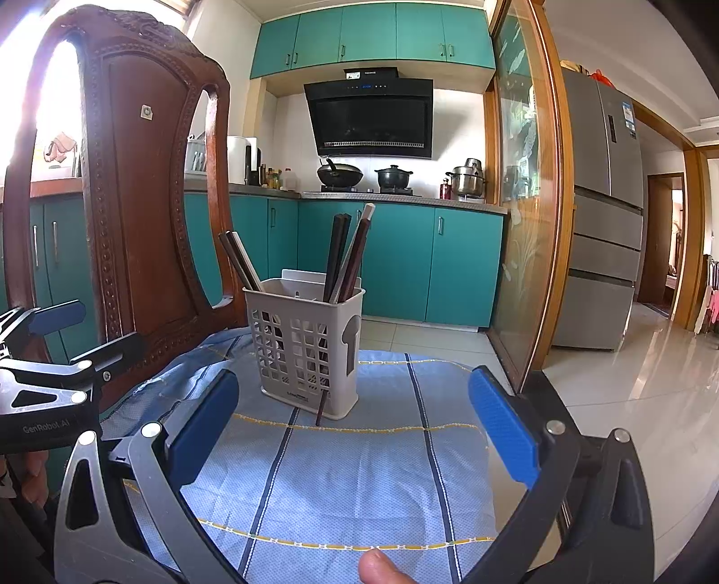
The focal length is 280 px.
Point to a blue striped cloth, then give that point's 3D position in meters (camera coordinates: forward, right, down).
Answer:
(350, 485), at (0.218, -0.005, 0.185)

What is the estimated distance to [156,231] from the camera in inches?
11.56

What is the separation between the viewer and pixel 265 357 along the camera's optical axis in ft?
1.12

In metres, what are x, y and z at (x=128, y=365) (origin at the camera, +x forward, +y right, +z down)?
(0.106, -0.120, 0.039)

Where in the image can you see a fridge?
(602, 215)

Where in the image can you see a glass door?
(521, 225)

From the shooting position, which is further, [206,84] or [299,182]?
[299,182]

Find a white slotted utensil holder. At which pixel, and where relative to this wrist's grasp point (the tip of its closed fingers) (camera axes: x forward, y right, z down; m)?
[309, 346], offset (0.174, -0.052, 0.025)

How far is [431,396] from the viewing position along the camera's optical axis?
35.6 cm

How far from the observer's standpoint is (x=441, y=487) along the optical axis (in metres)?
0.20

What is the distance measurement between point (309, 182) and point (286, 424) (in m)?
2.04

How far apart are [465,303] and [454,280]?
16.2 centimetres

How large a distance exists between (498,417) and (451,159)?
6.989 feet

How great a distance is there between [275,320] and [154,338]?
168 mm

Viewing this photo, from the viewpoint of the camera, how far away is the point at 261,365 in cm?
35.1

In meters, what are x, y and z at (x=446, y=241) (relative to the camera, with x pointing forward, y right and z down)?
(1.508, 0.514, -0.290)

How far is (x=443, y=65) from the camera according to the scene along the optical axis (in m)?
1.33

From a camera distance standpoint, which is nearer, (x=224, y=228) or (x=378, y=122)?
(x=224, y=228)

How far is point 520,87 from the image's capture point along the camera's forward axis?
98.7 cm

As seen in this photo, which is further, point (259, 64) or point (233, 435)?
point (259, 64)

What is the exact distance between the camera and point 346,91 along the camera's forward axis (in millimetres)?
1525
